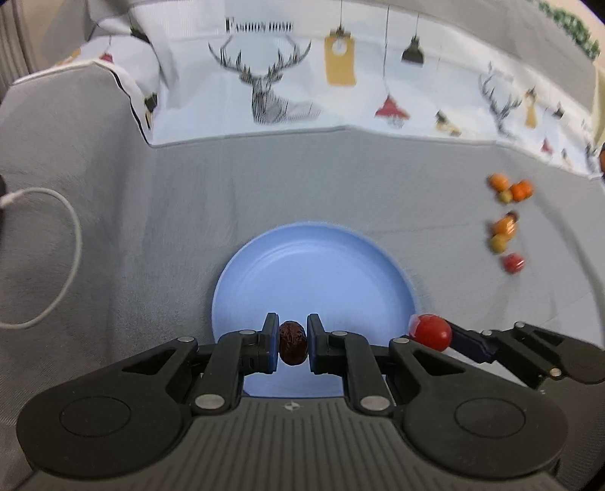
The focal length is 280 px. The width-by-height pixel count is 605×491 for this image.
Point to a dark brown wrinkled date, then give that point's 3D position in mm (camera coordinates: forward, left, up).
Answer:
(292, 343), at (128, 1, -43)

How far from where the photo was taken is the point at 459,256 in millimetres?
330

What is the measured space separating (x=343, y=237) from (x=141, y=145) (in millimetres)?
324

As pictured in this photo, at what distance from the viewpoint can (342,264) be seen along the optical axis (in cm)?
29.8

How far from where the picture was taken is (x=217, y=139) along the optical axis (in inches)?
16.03

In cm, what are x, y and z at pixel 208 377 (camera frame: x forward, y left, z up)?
(7.0, 2.4, -3.4)

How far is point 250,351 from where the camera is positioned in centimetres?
9.7

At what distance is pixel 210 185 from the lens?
0.354 metres

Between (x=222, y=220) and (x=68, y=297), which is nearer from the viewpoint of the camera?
(x=68, y=297)

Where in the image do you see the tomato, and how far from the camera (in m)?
(433, 331), 0.171 m

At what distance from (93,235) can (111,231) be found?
0.044 m

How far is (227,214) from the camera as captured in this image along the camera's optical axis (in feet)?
1.086

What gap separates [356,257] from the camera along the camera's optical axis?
0.301 m

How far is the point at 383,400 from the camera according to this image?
60 millimetres

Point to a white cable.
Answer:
[78, 249]

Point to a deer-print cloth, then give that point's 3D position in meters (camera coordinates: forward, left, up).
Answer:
[340, 76], at (0.464, -0.088, 0.344)

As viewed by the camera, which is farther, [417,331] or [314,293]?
[314,293]

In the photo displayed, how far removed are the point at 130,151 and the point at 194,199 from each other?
0.120 meters

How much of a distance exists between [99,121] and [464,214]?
50.9 centimetres

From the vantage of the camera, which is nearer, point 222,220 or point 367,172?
point 222,220

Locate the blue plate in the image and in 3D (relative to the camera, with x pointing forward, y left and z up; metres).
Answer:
(314, 272), at (0.291, -0.020, -0.020)

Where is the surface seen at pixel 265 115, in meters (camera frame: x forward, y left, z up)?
(0.439, 0.051, 0.236)
